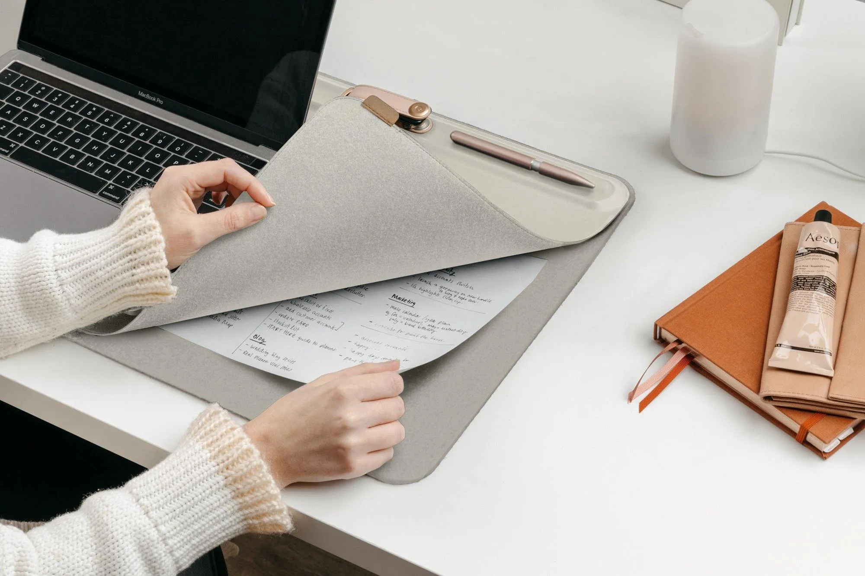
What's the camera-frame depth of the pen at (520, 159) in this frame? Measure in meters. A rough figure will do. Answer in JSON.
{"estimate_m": 1.10}

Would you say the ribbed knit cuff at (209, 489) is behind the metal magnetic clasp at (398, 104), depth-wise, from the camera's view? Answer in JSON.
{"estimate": false}

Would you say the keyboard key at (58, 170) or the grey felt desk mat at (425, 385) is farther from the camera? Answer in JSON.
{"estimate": "keyboard key"}

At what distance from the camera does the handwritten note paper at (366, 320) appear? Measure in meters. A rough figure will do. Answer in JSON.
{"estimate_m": 1.02}

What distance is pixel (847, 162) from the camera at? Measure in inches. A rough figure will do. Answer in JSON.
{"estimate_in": 44}

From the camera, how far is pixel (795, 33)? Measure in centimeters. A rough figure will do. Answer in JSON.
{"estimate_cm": 122}

